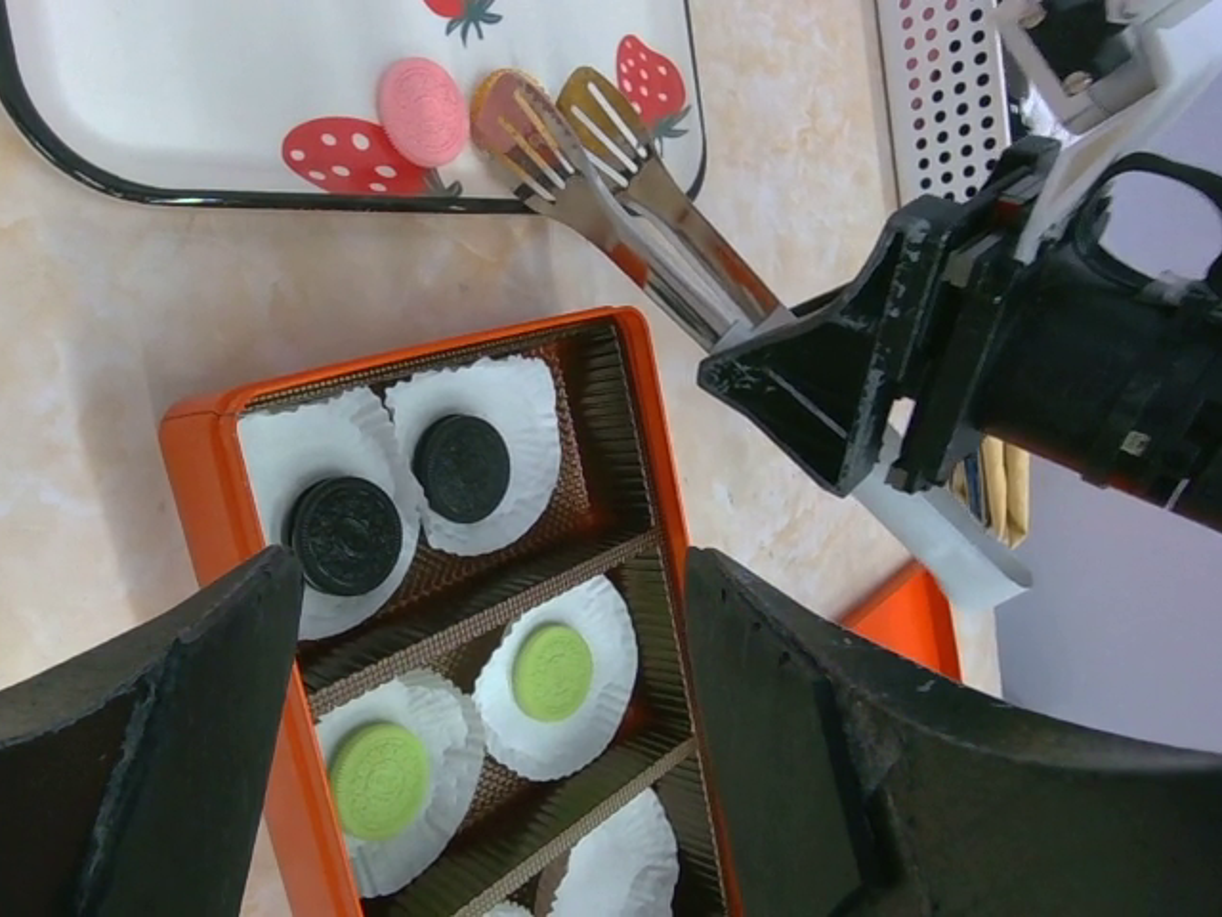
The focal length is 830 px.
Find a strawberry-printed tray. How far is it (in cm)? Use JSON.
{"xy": [191, 100], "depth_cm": 29.6}
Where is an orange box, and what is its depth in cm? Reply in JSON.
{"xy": [585, 339], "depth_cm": 38.0}
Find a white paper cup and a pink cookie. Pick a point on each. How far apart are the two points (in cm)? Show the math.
White paper cup: pixel (550, 730), depth ≈ 38.6 cm
Pink cookie: pixel (422, 100), depth ≈ 35.5 cm
Gap in the image plane ≈ 28.8 cm
Depth gap = 38.6 − 35.5 = 3.1 cm
Straight-line distance = √(gap in the image plane² + depth gap²) = √(28.8² + 3.1²) = 29.0 cm
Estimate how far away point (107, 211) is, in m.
0.28
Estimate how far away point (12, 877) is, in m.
0.06
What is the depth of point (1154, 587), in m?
0.72
